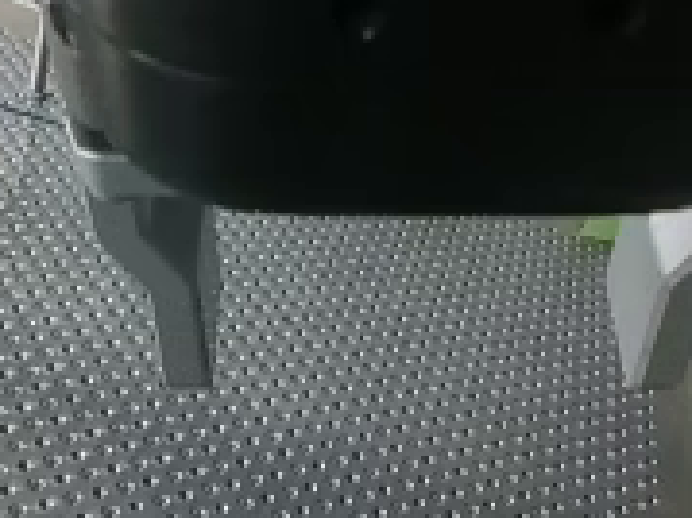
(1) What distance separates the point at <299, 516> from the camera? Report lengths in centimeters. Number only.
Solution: 61.8
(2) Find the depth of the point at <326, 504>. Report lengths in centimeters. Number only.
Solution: 63.1
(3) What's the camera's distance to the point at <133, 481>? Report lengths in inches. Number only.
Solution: 23.8
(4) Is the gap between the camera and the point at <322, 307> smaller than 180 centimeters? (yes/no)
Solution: yes
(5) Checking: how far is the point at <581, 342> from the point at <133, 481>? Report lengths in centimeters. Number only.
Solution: 38.4
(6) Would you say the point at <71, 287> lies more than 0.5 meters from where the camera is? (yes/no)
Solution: yes
